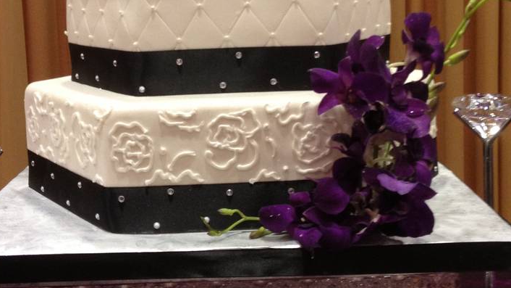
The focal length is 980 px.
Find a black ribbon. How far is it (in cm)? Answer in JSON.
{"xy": [204, 68], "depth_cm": 85.6}
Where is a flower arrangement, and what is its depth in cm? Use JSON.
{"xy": [374, 142], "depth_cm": 78.4}
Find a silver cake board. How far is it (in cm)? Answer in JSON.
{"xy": [184, 256], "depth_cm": 78.4}
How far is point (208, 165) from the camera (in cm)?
84.1
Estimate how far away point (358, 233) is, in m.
0.781
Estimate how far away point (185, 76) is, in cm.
85.7
